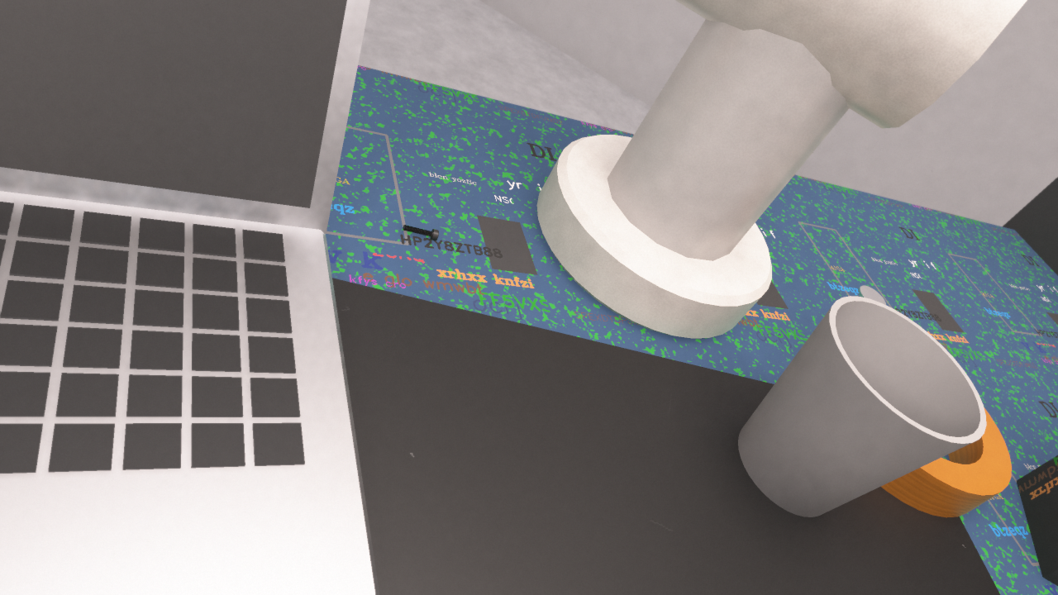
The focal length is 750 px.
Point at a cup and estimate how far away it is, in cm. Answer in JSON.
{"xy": [845, 422], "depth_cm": 30.7}
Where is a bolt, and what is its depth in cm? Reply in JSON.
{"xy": [422, 231], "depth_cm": 37.5}
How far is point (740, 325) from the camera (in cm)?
44.5
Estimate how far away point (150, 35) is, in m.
0.273
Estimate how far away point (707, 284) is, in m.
0.393
